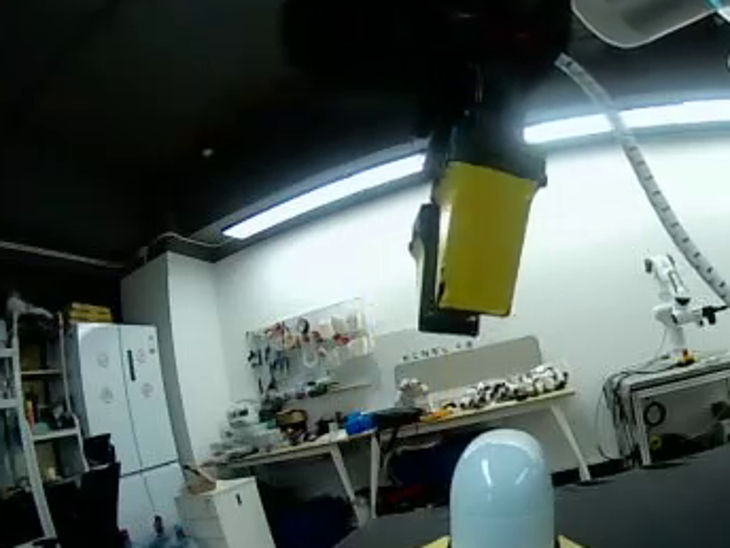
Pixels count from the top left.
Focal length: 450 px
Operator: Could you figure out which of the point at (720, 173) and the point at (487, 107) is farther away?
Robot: point at (720, 173)
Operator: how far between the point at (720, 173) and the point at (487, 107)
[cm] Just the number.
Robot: 353
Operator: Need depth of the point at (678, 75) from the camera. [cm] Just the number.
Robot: 243
